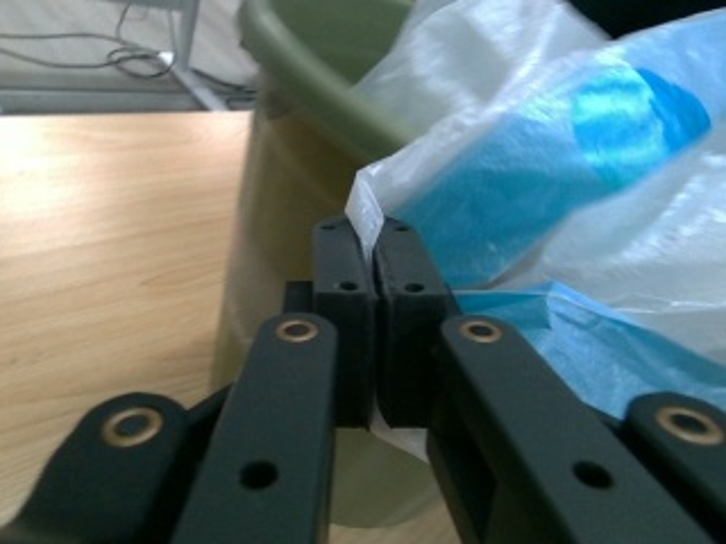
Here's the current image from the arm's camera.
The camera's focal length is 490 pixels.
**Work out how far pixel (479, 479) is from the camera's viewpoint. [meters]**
roughly 0.073 m

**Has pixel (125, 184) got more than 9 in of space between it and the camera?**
yes

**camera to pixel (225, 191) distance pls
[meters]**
roughly 0.414 m

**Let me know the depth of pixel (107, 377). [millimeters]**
roughly 251 mm

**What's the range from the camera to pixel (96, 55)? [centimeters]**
roughly 181.2 cm

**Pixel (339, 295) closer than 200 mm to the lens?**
yes

